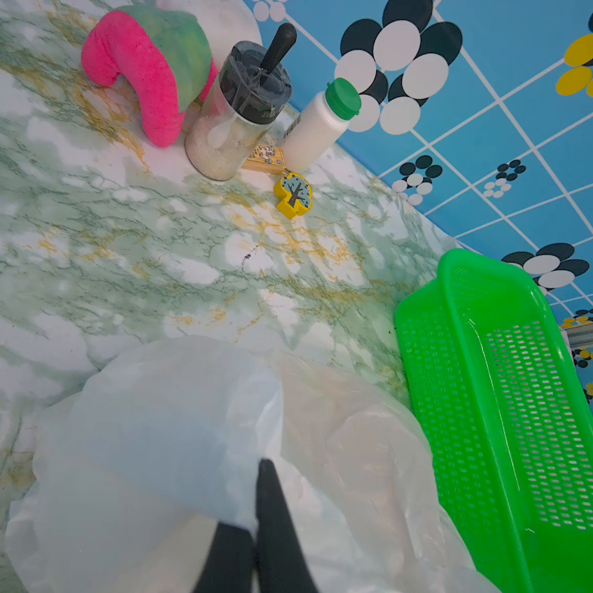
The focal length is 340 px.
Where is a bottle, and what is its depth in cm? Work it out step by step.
Position in the image: (320, 123)
Opposite edges: (303, 110), (335, 141)
Apparent span = √((335 - 303)² + (141 - 110)²) = 45 px
Physical span ≈ 4.9 cm
Distance = focal length × physical span / apparent span = 340 × 4.9 / 45 = 37.0 cm
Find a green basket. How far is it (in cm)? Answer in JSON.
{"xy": [526, 486], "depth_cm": 47.2}
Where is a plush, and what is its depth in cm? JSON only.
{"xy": [145, 43], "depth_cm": 28.7}
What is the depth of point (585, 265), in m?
0.646
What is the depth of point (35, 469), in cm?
21.3
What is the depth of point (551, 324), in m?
0.485
